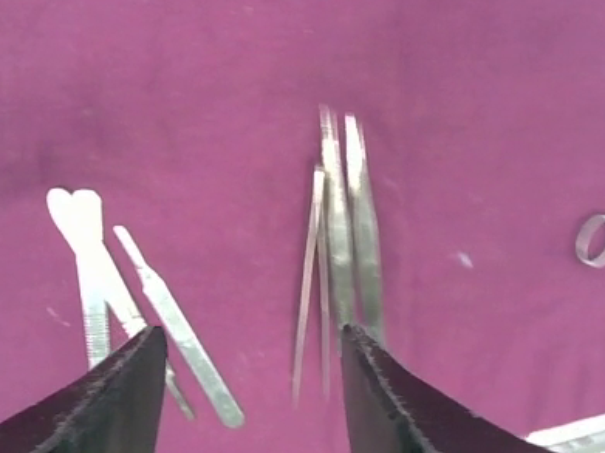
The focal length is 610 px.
distance from camera to the spot at pixel [472, 337] ... 13 inches
Euclidean the spot at pixel [205, 78]–the spot at pixel [317, 124] ... 2 inches
the spot at pixel [266, 413] camera depth ... 13 inches
measured depth of the spot at pixel [234, 396] ... 12 inches
straight-line distance the spot at pixel [183, 74] to the spot at pixel [234, 396] ... 6 inches
Distance (the spot at pixel [266, 413], the spot at pixel [472, 337]) ... 5 inches
range to the spot at pixel [205, 78] ... 10 inches
the spot at pixel [386, 254] depth ... 12 inches
